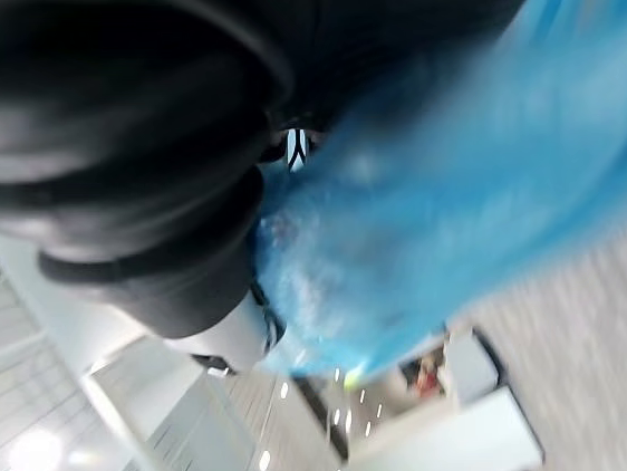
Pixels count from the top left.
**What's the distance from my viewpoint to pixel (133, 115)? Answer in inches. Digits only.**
2.5

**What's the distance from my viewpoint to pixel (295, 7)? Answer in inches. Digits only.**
3.0

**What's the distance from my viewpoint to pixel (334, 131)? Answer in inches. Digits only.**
3.6

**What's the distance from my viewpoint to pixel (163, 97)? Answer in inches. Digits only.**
2.5

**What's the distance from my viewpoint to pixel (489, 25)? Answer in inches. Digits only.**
3.5

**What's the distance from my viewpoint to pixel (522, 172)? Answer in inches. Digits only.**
3.9

